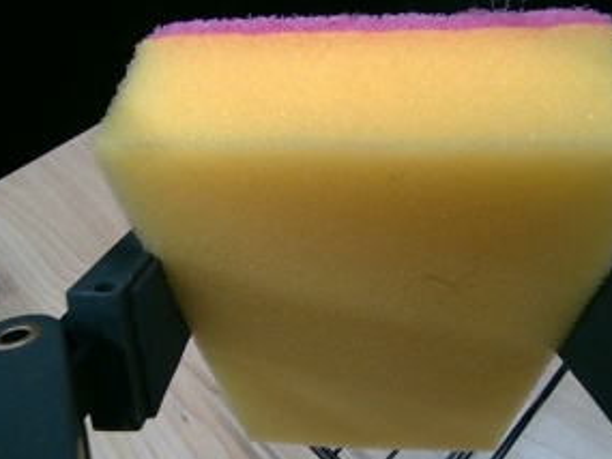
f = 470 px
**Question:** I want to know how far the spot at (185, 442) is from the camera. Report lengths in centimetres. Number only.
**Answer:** 24.7

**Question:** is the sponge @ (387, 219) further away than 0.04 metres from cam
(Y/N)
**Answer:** Y

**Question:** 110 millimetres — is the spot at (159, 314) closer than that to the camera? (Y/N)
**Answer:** Y

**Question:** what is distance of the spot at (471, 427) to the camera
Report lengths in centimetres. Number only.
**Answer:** 10.1

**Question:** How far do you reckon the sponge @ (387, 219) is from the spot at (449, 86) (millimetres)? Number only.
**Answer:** 15

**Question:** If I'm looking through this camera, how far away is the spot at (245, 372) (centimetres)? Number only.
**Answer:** 8.7

